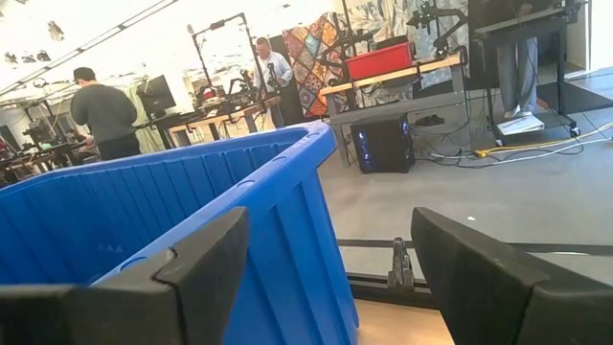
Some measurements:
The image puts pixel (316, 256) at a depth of 0.21 metres.
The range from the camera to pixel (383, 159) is 2.83 metres.
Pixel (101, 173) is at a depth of 0.40 metres.
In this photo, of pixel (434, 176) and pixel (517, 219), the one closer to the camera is pixel (517, 219).
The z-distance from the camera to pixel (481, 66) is 2.82 metres.
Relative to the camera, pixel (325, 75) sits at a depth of 3.53 metres.
